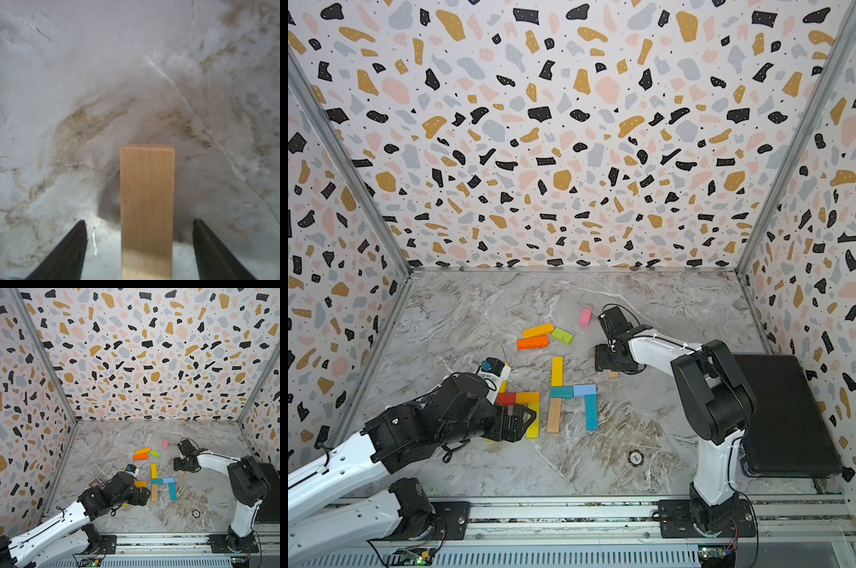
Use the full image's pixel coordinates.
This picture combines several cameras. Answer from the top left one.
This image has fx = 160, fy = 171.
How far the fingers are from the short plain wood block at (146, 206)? around 1.9cm
